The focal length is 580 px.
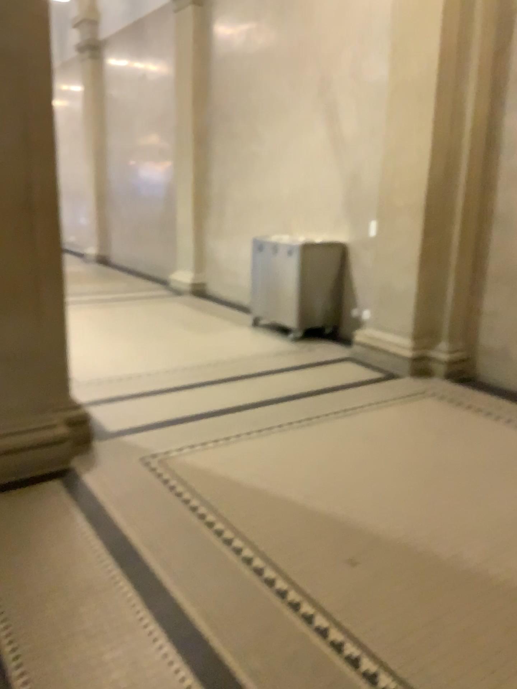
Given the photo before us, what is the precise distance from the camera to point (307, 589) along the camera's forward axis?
220cm

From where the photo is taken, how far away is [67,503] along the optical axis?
2.80 m

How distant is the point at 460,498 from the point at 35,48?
10.2 feet

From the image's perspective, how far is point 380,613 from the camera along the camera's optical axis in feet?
6.83

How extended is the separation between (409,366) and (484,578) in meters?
2.72

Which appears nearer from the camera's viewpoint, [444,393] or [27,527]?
[27,527]

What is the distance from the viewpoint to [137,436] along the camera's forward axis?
3.57 metres

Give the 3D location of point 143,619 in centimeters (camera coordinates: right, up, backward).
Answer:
(-40, -99, -204)

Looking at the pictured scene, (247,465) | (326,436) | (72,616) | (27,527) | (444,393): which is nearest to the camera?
(72,616)

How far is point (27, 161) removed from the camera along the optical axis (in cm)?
300

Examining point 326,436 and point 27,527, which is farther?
point 326,436

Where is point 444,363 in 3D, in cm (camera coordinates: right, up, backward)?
(153, -22, -476)

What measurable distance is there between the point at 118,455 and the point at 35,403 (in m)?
0.54

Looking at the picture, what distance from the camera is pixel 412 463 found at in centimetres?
326

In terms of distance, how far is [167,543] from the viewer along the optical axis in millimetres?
2479

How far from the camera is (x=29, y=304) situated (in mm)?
3070

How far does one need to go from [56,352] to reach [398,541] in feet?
6.56

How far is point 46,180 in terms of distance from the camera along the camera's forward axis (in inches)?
123

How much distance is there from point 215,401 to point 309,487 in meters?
1.38

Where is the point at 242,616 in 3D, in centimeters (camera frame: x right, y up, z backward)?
(-5, -99, -206)

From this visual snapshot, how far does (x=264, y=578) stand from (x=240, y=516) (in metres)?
0.45

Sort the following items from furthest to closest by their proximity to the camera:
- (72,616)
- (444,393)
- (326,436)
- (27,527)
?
(444,393) → (326,436) → (27,527) → (72,616)
